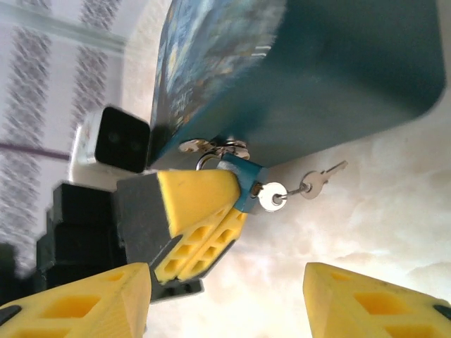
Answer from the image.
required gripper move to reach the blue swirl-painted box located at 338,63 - right 33 mm, up 66 mm and forward 18 mm
